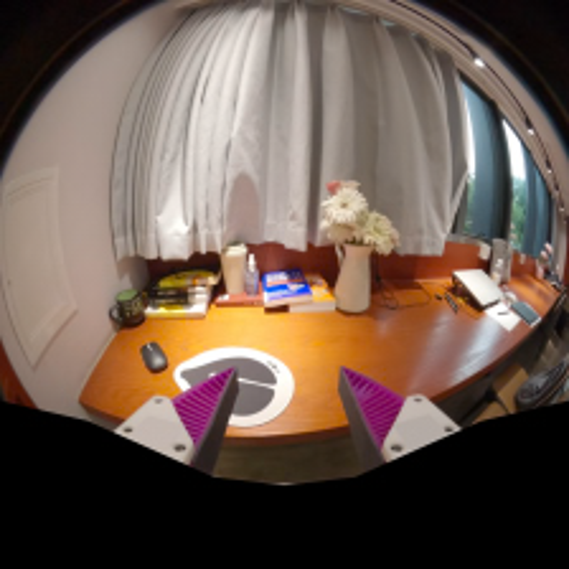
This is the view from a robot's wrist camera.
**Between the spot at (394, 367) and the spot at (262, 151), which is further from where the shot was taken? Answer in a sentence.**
Between the spot at (262, 151) and the spot at (394, 367), the one lying at greater depth is the spot at (262, 151).

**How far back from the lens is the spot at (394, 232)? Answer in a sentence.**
From the lens, the spot at (394, 232) is about 0.550 m away.

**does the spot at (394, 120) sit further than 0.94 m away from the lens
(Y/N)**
N.

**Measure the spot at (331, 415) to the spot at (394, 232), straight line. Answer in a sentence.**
Measured in 3D, the distance from the spot at (331, 415) to the spot at (394, 232) is 0.485 m.

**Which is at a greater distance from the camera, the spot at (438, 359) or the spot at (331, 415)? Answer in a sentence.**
Out of the spot at (438, 359) and the spot at (331, 415), the one further from the camera is the spot at (438, 359).

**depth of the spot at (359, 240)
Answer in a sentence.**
The spot at (359, 240) has a depth from the camera of 0.553 m.

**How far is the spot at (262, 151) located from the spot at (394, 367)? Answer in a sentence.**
A string stretched from the spot at (262, 151) to the spot at (394, 367) would measure 0.711 m.

